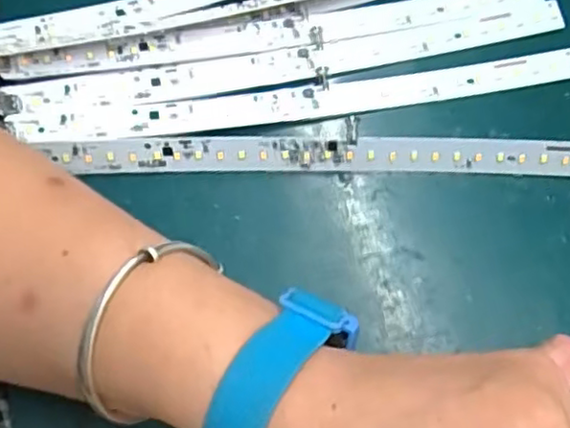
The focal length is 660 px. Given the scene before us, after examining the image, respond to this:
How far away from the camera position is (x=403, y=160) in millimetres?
309

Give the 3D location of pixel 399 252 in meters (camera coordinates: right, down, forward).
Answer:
(0.051, 0.017, 0.293)

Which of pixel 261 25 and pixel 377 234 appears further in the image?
pixel 261 25

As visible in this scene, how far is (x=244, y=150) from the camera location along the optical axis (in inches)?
12.18

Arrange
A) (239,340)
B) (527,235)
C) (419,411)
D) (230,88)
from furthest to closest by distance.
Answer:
(230,88), (527,235), (239,340), (419,411)

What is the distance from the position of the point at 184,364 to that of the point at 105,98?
0.547 feet

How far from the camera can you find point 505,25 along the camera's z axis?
35.9 centimetres

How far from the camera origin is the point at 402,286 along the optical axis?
285 millimetres

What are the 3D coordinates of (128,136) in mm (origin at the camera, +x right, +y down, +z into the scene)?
(-73, -36, 314)

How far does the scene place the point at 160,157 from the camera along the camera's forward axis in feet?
1.018

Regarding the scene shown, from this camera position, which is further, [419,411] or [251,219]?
[251,219]

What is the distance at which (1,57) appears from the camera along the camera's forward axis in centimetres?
31.4

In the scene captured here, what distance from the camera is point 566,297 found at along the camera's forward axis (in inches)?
11.11

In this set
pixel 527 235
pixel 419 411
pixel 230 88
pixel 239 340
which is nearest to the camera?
pixel 419 411

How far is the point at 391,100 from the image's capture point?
13.27 inches

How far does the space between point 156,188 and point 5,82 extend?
0.088 m

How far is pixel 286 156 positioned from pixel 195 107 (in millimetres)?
53

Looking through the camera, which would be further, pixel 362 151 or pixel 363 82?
pixel 363 82

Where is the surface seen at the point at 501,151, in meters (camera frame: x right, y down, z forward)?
(0.102, -0.029, 0.308)

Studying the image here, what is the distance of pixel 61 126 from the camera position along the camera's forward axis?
312 millimetres

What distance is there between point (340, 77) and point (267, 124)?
4.9 cm

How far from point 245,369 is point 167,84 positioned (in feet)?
0.577

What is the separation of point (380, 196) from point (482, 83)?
3.49 inches
